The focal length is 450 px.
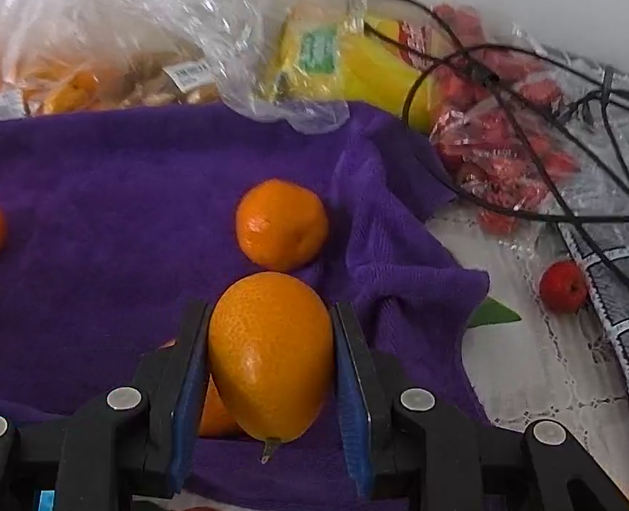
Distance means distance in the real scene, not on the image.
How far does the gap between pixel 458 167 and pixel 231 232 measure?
0.134 metres

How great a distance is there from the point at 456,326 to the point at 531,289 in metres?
0.062

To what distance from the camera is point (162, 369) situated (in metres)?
0.088

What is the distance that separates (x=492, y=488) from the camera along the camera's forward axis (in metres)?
0.071

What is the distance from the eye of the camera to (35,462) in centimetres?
6.3

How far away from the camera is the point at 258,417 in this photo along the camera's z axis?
0.323ft

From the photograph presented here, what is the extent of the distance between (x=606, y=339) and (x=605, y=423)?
4.7cm

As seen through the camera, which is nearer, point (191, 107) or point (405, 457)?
point (405, 457)

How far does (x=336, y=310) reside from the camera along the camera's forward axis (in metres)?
0.115

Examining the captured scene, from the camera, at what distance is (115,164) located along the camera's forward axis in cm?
27.4

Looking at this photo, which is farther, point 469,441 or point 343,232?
point 343,232

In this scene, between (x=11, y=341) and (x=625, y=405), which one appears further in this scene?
(x=11, y=341)

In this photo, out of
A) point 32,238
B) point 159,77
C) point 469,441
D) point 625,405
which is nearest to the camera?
point 469,441

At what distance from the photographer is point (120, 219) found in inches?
9.71

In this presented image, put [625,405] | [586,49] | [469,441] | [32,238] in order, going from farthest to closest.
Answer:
[586,49] > [32,238] > [625,405] > [469,441]

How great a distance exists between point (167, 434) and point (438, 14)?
1.144ft

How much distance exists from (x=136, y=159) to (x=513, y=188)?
0.235m

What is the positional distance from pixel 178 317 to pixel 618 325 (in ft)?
0.716

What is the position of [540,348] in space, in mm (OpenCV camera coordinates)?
(110, 48, 195)

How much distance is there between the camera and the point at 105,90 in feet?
0.893

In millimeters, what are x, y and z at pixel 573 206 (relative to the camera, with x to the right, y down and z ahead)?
(140, -22, 210)

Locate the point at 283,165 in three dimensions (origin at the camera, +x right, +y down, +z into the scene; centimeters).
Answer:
(-1.9, -5.4, 26.5)

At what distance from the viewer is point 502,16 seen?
310 millimetres
